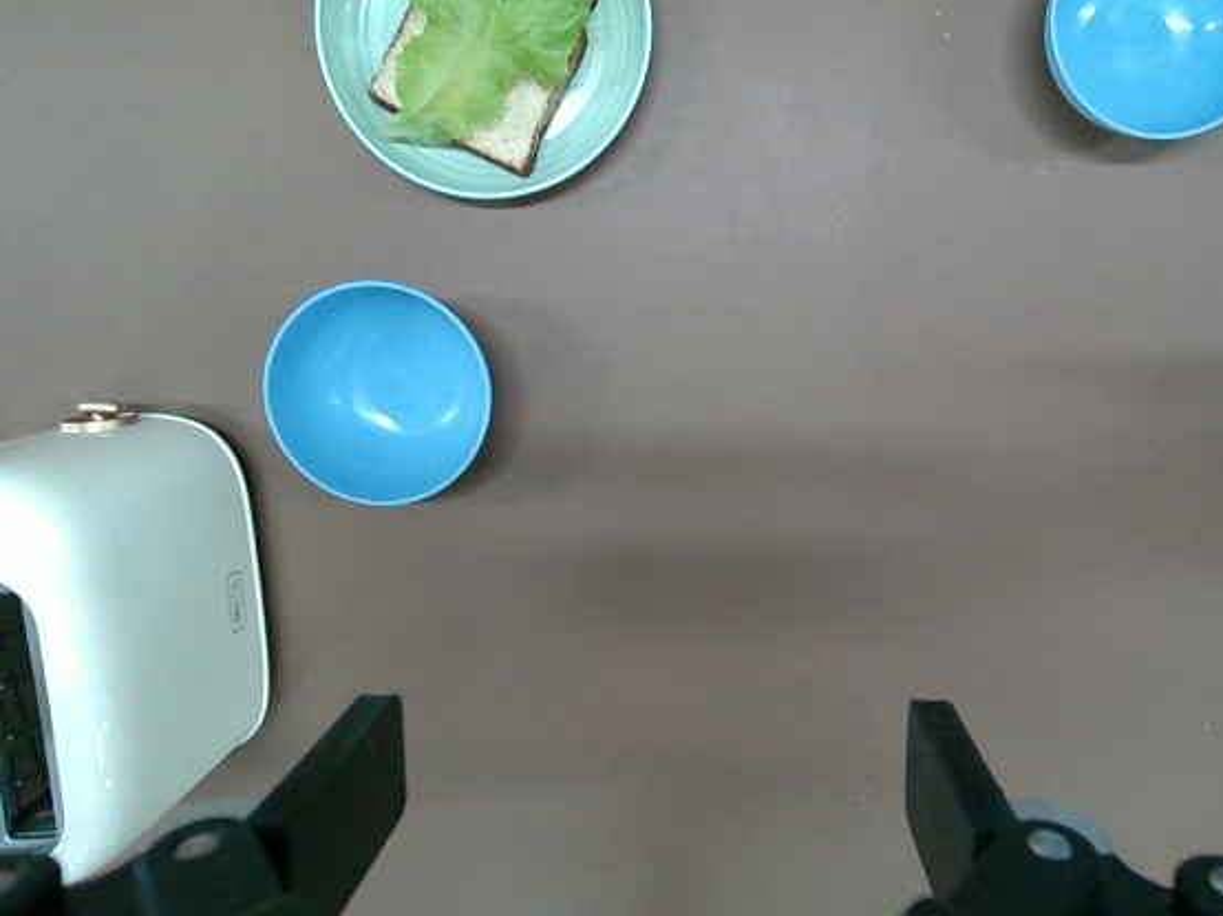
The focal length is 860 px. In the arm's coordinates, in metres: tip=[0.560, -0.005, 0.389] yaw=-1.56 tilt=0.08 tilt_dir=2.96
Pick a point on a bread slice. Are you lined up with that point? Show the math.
Bread slice: at (513, 137)
Spot straight below the gripper: (707, 390)
Offset right in the picture ≈ -0.113 m
Offset up in the picture ≈ 0.159 m
Picture right, in the arm's axes = (cos(yaw), sin(yaw)) = (cos(-1.56), sin(-1.56)) = (0.011, -1.000)
Picture up, in the arm's axes = (-sin(yaw), cos(yaw)) = (1.000, 0.011)
Move = offset right * picture right + offset up * picture up = -0.113 * (0.011, -1.000) + 0.159 * (1.000, 0.011) = (0.158, 0.115) m
Goal = tip + move = (0.560, -0.005) + (0.158, 0.115) = (0.718, 0.110) m
Distance to move = sqrt(0.158^2 + 0.115^2) = 0.195 m
Lined up (within 0.02 m)? 0.195 >= 0.02, so no
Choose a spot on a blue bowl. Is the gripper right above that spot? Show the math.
Blue bowl: at (376, 374)
Spot straight below the gripper: (707, 390)
Offset right in the picture ≈ -0.209 m
Offset up in the picture ≈ 0.016 m
Picture right, in the arm's axes = (cos(yaw), sin(yaw)) = (cos(-1.56), sin(-1.56)) = (0.011, -1.000)
Picture up, in the arm's axes = (-sin(yaw), cos(yaw)) = (1.000, 0.011)
Move = offset right * picture right + offset up * picture up = -0.209 * (0.011, -1.000) + 0.016 * (1.000, 0.011) = (0.014, 0.209) m
Goal = tip + move = (0.560, -0.005) + (0.014, 0.209) = (0.574, 0.204) m
Distance to move = sqrt(0.014^2 + 0.209^2) = 0.209 m
Lined up (within 0.02 m)? 0.209 >= 0.02, so no
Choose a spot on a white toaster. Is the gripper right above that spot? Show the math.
White toaster: at (135, 661)
Spot straight below the gripper: (707, 390)
Offset right in the picture ≈ -0.299 m
Offset up in the picture ≈ -0.117 m
Picture right, in the arm's axes = (cos(yaw), sin(yaw)) = (cos(-1.56), sin(-1.56)) = (0.011, -1.000)
Picture up, in the arm's axes = (-sin(yaw), cos(yaw)) = (1.000, 0.011)
Move = offset right * picture right + offset up * picture up = -0.299 * (0.011, -1.000) + (-0.117) * (1.000, 0.011) = (-0.120, 0.298) m
Goal = tip + move = (0.560, -0.005) + (-0.120, 0.298) = (0.440, 0.293) m
Distance to move = sqrt((-0.120)^2 + 0.298^2) = 0.321 m
Lined up (within 0.02 m)? 0.321 >= 0.02, so no
